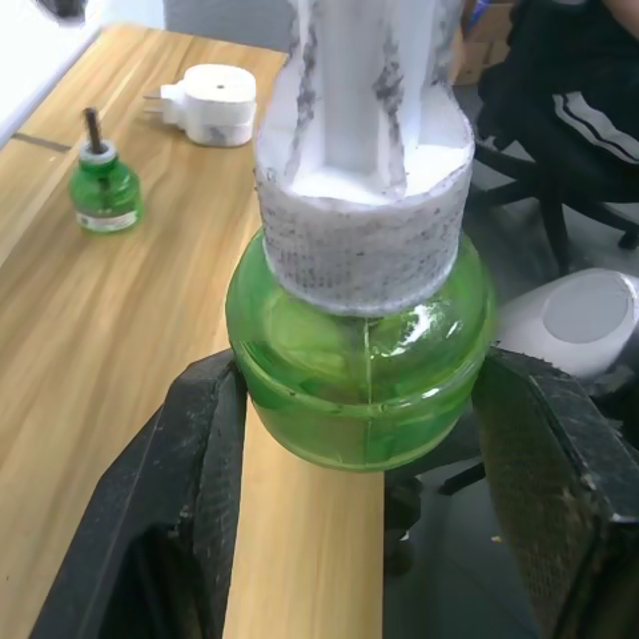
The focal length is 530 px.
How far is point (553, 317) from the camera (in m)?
0.373
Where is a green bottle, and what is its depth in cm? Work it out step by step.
Position in the image: (105, 187)
Endpoints: (74, 175), (128, 166)
Apparent size = √((128 - 74)² + (175 - 166)²) = 55 px
Real size ≈ 3.3 cm
Depth = focal length × real size / apparent size = 530 × 3.3 / 55 = 31.8 cm
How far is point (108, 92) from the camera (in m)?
0.453
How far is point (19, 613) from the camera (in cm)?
19.5
